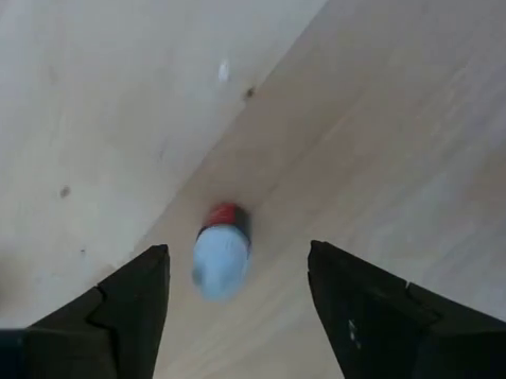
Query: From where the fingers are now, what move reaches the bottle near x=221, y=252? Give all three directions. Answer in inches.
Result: left by 0.2 / down by 0.0 / forward by 0.1
